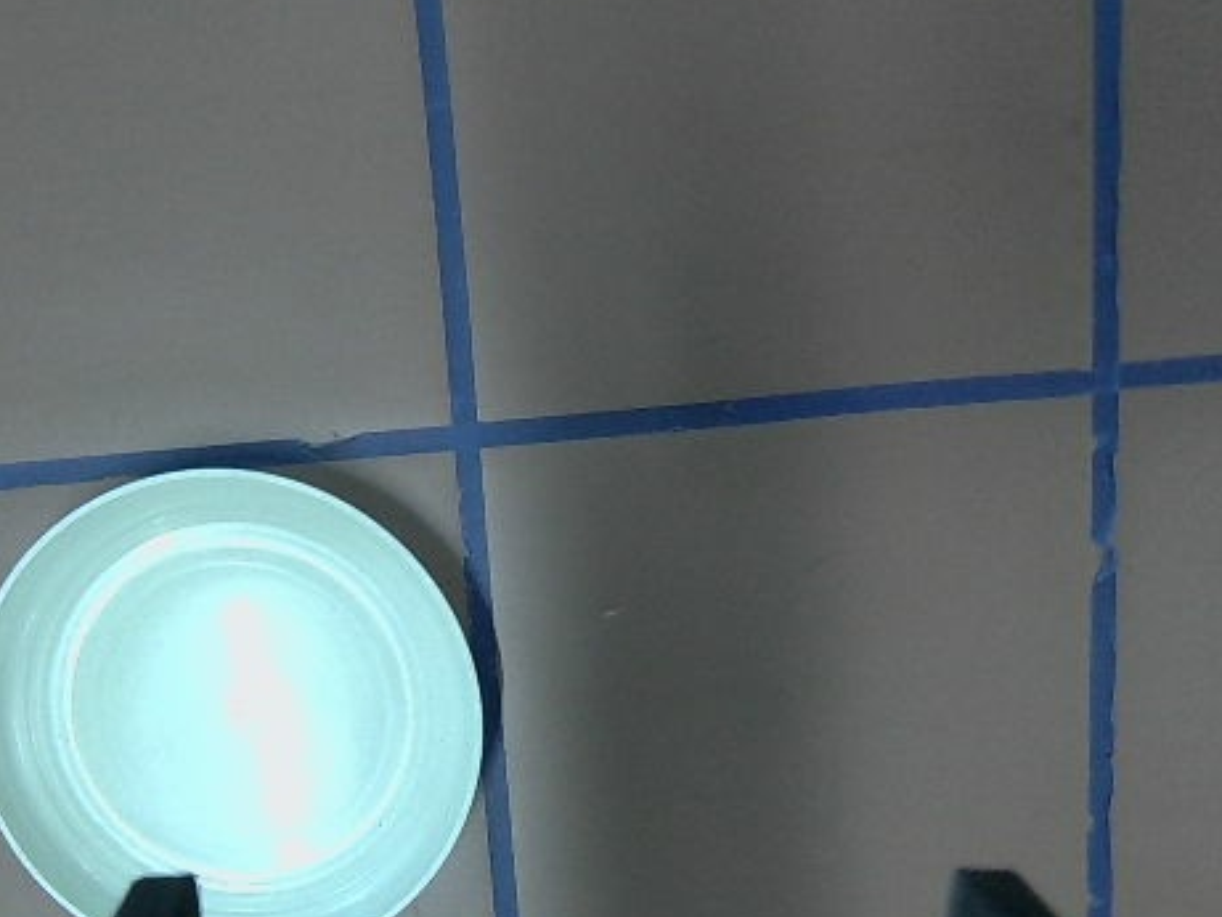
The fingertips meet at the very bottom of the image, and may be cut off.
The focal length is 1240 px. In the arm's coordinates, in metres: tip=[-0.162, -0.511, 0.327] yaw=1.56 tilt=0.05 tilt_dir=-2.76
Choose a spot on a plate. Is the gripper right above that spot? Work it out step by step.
Plate: at (223, 693)
Where the gripper would land: (549, 580)
Error right in the image ≈ -0.128 m
Error up in the image ≈ -0.041 m
Image right, in the arm's axes = (cos(yaw), sin(yaw)) = (cos(1.56), sin(1.56)) = (0.011, 1.000)
Image up, in the arm's axes = (-sin(yaw), cos(yaw)) = (-1.000, 0.011)
Move = error right × image right + error up × image up = -0.128 × (0.011, 1.000) + (-0.041) × (-1.000, 0.011) = (0.040, -0.128) m
New position = tip + move = (-0.162, -0.511) + (0.040, -0.128) = (-0.122, -0.639) m
Length of the move = √(0.040² + (-0.128)²) = 0.134 m
Lined up (within 0.02 m)? 0.134 ≥ 0.02, so no
